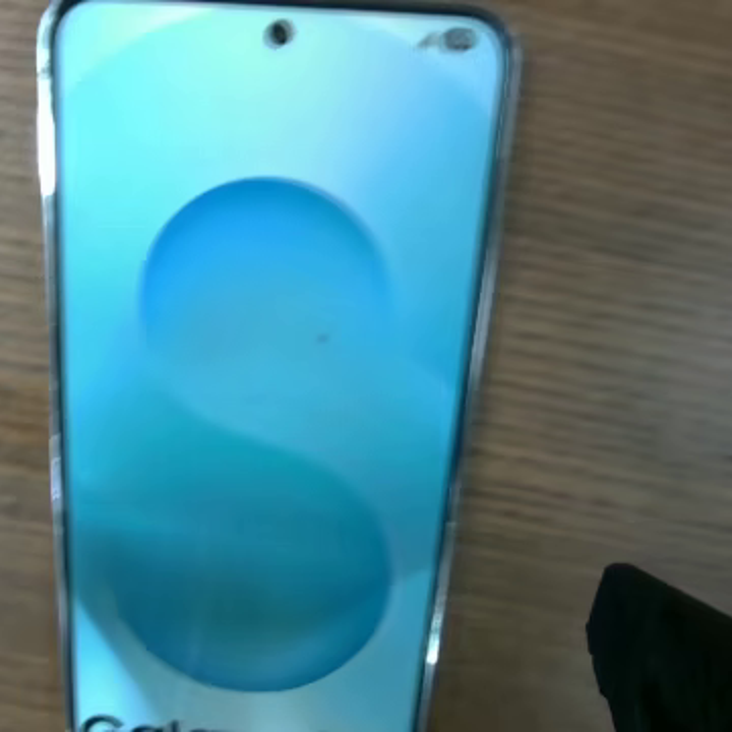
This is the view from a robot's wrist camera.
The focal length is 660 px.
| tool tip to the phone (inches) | 2.8 |
